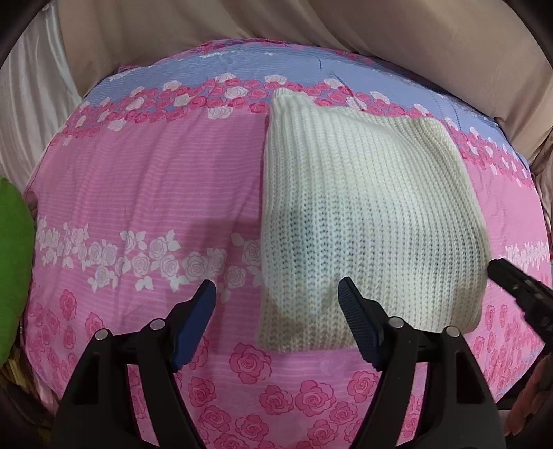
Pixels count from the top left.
> Tell me if pixel column 206, row 142 is nearer to the camera than 51 centimeters.
yes
> Of pixel column 350, row 228 and pixel column 204, row 55, which lies nearer to the camera?
pixel column 350, row 228
> Report the point-to-point distance between pixel column 206, row 142 and pixel column 232, row 303. Answer in cm.
18.2 centimeters
> Roughly how far is pixel column 350, row 228 from pixel column 411, row 77 in the actual scene in cm?
56.3 centimeters
> Compute the norm of the vector from pixel column 383, row 120 to pixel column 204, row 55. Answer in cm.
39.5 centimeters
